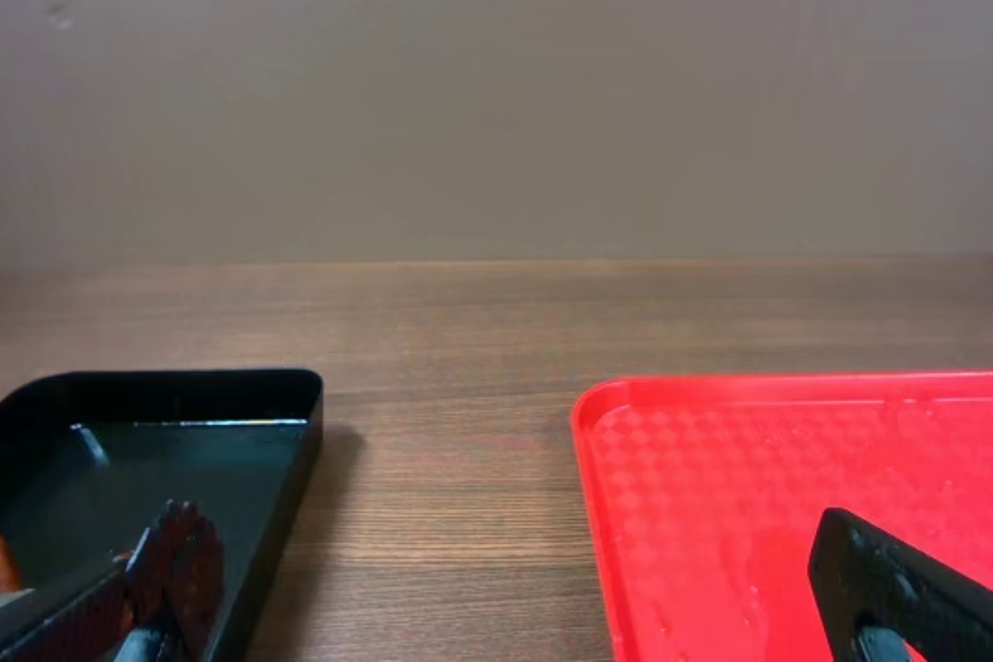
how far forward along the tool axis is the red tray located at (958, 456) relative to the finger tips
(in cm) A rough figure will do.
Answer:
22 centimetres ahead.
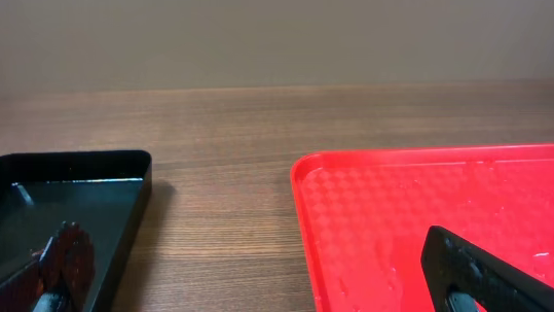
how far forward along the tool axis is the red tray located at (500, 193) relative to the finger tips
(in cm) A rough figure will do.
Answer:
22 centimetres ahead.
